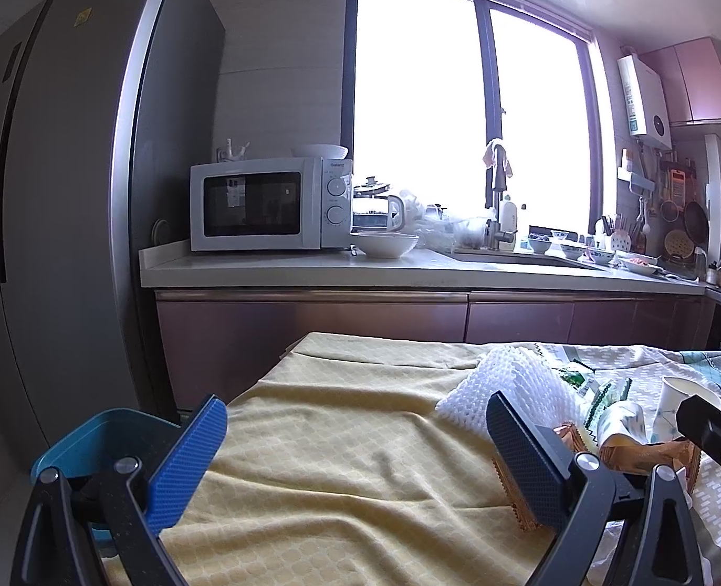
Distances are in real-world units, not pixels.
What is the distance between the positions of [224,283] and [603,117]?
2.053 meters

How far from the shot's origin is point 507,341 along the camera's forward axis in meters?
0.734

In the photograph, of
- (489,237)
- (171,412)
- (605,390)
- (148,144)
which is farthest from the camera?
(489,237)

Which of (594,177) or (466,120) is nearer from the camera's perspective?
(466,120)

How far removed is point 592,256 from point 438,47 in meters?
1.164

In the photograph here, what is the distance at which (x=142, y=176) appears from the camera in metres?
0.593

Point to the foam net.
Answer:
(515, 390)

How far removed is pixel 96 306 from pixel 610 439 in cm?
83.3

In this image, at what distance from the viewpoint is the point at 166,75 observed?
1.958ft

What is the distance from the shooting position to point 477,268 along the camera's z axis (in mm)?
715

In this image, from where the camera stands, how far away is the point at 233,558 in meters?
0.134

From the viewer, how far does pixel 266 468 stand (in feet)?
0.710

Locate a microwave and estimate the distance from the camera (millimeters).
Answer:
[269, 204], 801 millimeters

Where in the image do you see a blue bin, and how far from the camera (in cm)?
(95, 448), 28.3 cm

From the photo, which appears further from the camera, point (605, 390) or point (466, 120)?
point (466, 120)

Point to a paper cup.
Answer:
(678, 401)

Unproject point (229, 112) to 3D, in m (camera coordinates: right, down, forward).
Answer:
(-0.499, -0.698, 1.031)

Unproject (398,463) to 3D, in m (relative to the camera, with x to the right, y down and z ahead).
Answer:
(0.031, 0.136, 0.232)

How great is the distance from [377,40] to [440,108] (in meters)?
0.437

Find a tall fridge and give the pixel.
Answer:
(64, 201)

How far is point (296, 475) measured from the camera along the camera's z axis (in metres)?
0.214

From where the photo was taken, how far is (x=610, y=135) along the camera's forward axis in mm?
1234

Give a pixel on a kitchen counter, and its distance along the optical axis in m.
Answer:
[405,275], 0.677 m
